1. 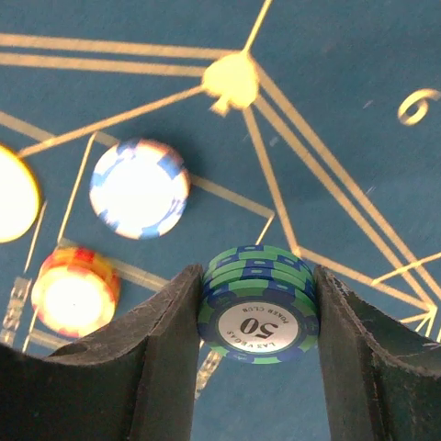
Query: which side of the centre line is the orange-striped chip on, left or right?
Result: Left
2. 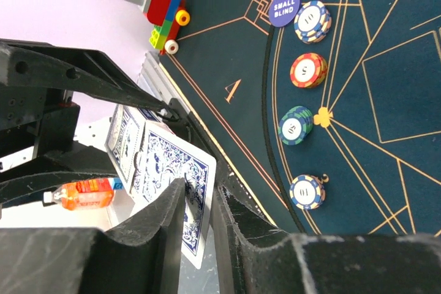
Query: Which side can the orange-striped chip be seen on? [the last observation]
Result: Right
